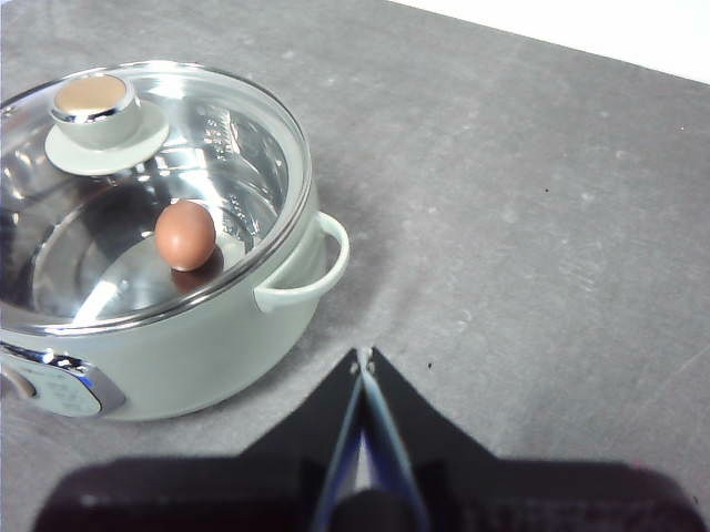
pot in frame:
Yes
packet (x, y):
Not in view
